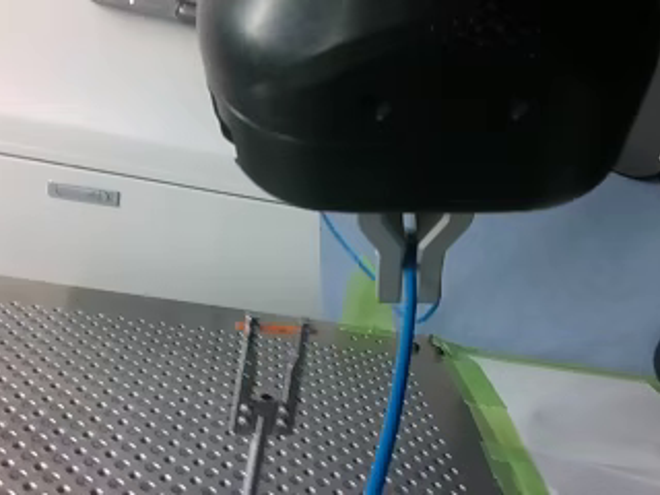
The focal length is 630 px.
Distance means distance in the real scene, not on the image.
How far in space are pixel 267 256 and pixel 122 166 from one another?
0.297m

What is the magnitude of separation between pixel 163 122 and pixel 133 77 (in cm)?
10.4

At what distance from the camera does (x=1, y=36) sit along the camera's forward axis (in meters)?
1.266

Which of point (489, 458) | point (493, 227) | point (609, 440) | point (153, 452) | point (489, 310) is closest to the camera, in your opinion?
point (153, 452)

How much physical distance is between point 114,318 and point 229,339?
11.7cm

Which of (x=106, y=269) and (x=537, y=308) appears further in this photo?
(x=106, y=269)

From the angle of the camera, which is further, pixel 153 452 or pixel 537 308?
pixel 537 308

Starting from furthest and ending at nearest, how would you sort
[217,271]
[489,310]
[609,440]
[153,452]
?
[217,271], [489,310], [609,440], [153,452]

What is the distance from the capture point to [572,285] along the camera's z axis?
98.4 cm

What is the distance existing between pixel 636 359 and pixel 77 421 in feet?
2.449

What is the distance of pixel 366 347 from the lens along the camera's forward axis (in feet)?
2.286

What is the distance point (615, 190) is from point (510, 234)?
9.99 inches

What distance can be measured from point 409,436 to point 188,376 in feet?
0.665

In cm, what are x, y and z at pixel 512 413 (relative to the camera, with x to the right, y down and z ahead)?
(18.2, 16.6, 61.4)

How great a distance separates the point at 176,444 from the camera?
469mm

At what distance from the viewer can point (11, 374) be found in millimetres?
515

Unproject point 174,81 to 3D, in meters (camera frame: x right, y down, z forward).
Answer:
(-0.318, -0.340, 1.316)

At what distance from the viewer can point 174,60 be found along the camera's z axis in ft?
4.293

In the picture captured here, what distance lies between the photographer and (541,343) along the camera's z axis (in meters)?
0.902

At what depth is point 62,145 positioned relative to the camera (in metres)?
1.170

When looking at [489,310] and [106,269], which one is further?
[106,269]

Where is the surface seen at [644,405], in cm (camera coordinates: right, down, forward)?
(36.8, 18.4, 71.5)

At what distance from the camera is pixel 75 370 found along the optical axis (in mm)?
541
